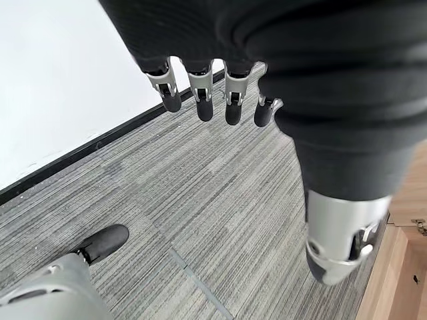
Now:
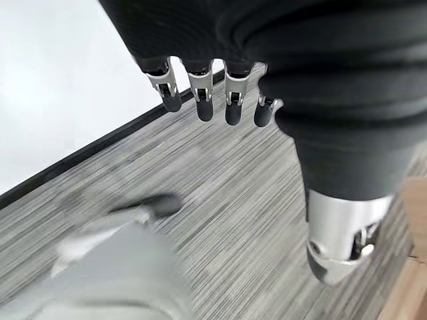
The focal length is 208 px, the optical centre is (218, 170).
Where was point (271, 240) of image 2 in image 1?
[273, 206]
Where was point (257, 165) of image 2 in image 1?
[255, 145]
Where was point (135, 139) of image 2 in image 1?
[159, 120]
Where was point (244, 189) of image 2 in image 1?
[247, 163]
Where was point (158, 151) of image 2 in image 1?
[178, 130]
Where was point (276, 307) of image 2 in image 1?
[283, 263]
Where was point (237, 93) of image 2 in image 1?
on the gripper
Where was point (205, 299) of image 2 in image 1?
[226, 253]
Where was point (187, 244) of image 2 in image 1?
[207, 206]
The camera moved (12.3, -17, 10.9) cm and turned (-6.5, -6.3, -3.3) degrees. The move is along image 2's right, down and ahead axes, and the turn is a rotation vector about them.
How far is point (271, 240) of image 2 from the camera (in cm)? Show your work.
In image 1: (273, 206)
Lens distortion: small
With the camera's turn undone = (273, 206) rotated by (6.5, 6.3, 3.3) degrees = (296, 187)
Parallax in y = 187 - 240 = -53 px
Pixels from centre = 187 - 170 = 17 px
Depth = (focal length × move down - pixels from centre × move ahead) / parallax = (208 × (-17) - 17 × 10.9) / (-53) = (-3536 - 185.3) / (-53) = -3721.3 / (-53) = 70.2 cm
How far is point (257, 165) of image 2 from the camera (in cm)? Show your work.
In image 1: (255, 145)
Lens distortion: small
With the camera's turn undone = (255, 145) rotated by (6.5, 6.3, 3.3) degrees = (282, 123)
Parallax in y = 123 - 165 = -42 px
Pixels from centre = 123 - 170 = -47 px
Depth = (focal length × move down - pixels from centre × move ahead) / parallax = (208 × (-17) - (-47) × 10.9) / (-42) = (-3536 - (-512.3)) / (-42) = -3023.7 / (-42) = 72.0 cm
